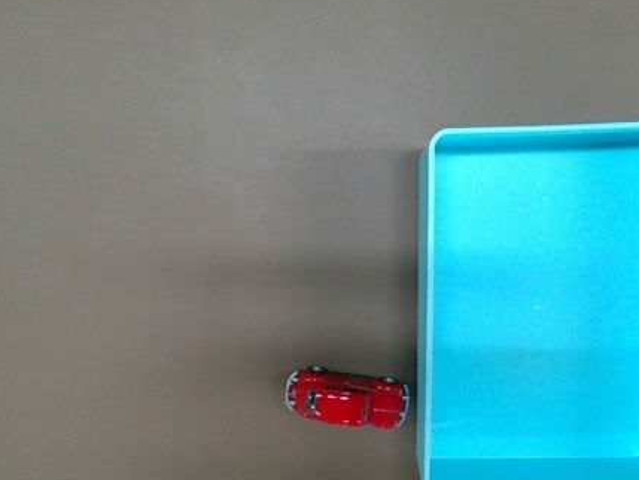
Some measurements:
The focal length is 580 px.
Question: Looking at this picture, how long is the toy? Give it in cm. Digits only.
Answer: 11.4

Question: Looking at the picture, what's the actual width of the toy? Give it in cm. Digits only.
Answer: 4.6

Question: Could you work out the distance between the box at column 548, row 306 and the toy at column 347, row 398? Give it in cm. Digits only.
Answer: 20.5

